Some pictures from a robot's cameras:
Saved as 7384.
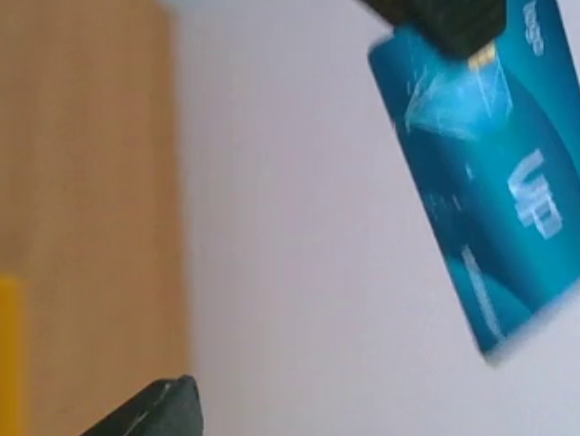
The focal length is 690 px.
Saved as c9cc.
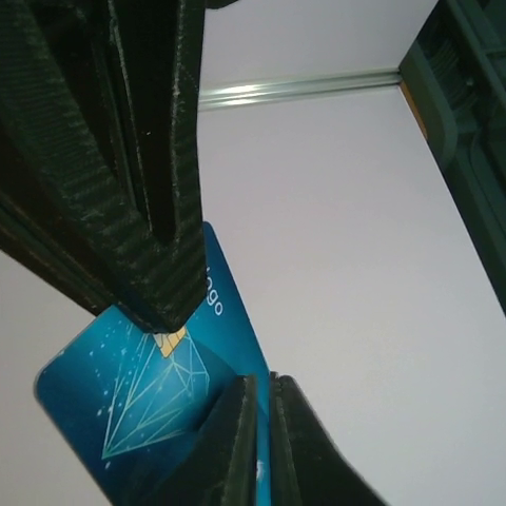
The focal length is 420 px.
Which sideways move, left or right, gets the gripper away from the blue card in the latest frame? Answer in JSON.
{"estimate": "right"}

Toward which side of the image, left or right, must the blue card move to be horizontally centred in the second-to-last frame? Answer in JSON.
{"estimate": "left"}

